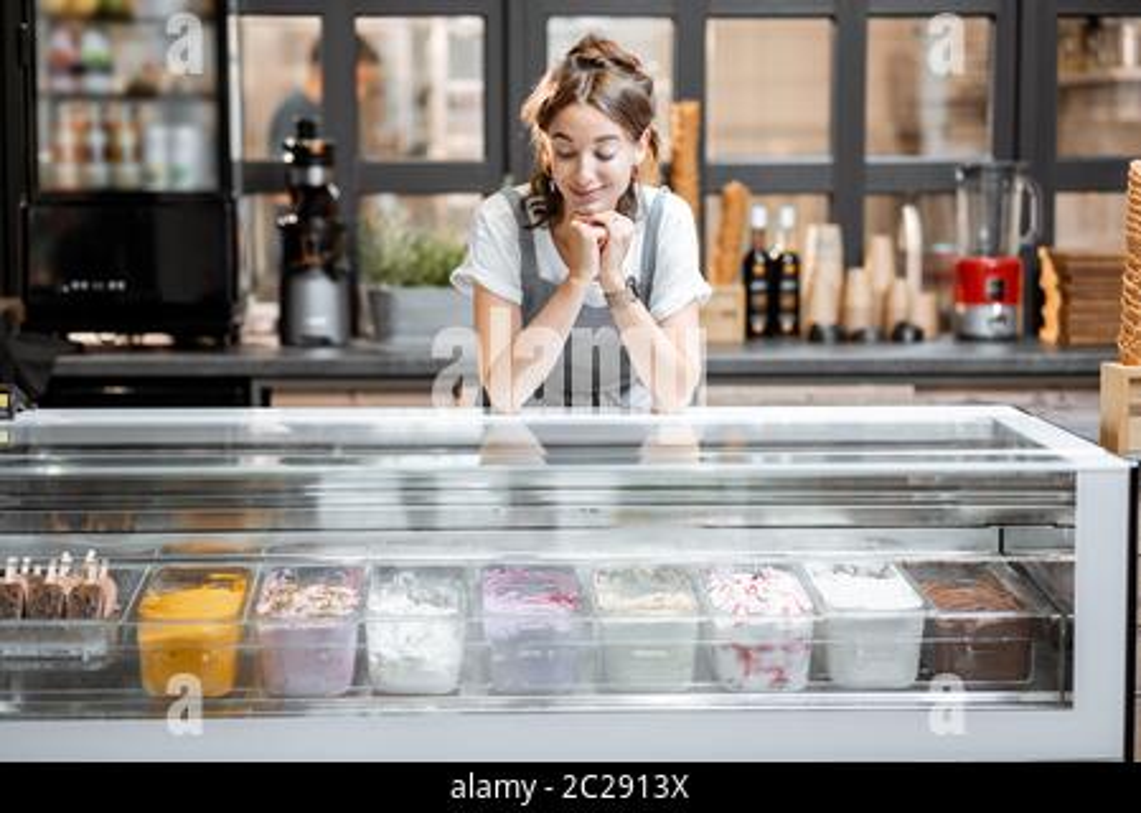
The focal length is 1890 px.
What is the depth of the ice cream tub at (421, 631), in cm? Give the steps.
Endpoints: (415, 567), (415, 695)
Actual size ≈ 16.5 cm
Size in the image = 695 − 567 = 128 px
Depth = focal length × actual size ÷ size in the image = 1890 × 16.5 ÷ 128 = 243.6 cm
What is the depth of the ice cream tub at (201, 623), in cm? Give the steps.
Endpoints: (205, 567), (205, 697)
Actual size ≈ 16.8 cm
Size in the image = 697 − 567 = 130 px
Depth = focal length × actual size ÷ size in the image = 1890 × 16.8 ÷ 130 = 244.2 cm
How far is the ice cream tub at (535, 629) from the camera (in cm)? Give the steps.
Endpoints: (535, 565), (535, 694)
Actual size ≈ 16.7 cm
Size in the image = 694 − 565 = 129 px
Depth = focal length × actual size ÷ size in the image = 1890 × 16.7 ÷ 129 = 244.7 cm
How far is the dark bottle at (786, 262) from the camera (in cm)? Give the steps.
Endpoints: (784, 204), (785, 337)
Actual size ≈ 35.6 cm
Size in the image = √((785 − 784)² + (337 − 204)²) = 133 px
Depth = focal length × actual size ÷ size in the image = 1890 × 35.6 ÷ 133 = 505.9 cm
